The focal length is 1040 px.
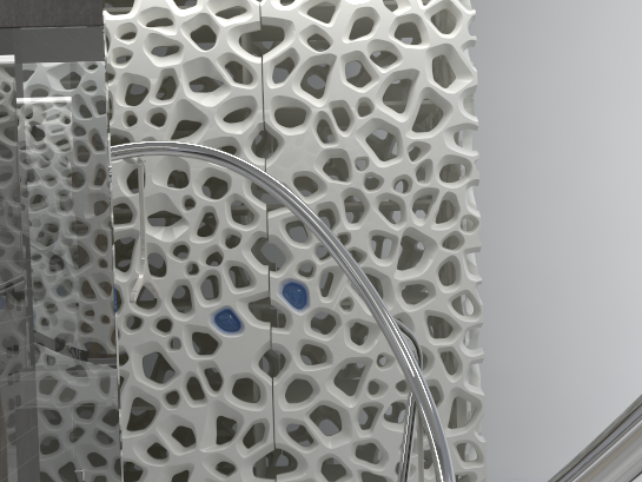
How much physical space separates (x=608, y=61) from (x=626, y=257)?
52.8 inches

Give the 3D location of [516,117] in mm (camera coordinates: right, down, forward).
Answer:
(1336, -842, 7183)

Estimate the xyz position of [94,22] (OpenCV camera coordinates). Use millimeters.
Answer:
(-563, -541, 2639)

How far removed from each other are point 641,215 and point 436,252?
112 inches

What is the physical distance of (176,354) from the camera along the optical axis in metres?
4.87

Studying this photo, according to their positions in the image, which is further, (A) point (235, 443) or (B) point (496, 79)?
(B) point (496, 79)

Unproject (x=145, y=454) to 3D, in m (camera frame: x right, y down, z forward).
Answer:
(-0.83, 1.01, 4.90)

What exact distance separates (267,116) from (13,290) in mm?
2426

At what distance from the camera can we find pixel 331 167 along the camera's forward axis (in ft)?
19.8

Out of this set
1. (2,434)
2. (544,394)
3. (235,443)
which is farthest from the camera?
(544,394)

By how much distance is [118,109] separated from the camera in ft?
16.0

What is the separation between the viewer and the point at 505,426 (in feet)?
23.5

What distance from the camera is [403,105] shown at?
5133 millimetres

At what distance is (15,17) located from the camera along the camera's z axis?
264 centimetres

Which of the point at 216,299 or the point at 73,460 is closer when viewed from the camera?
the point at 73,460

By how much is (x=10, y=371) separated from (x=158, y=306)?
2273mm

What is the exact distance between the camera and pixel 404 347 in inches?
141

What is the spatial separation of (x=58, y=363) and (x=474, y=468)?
9.05ft

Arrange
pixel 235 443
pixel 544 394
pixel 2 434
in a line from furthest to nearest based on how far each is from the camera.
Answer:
pixel 544 394
pixel 235 443
pixel 2 434

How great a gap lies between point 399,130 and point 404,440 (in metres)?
1.69

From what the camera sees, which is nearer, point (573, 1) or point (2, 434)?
point (2, 434)

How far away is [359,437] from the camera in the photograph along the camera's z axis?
488cm

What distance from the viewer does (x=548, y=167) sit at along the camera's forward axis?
23.6 feet
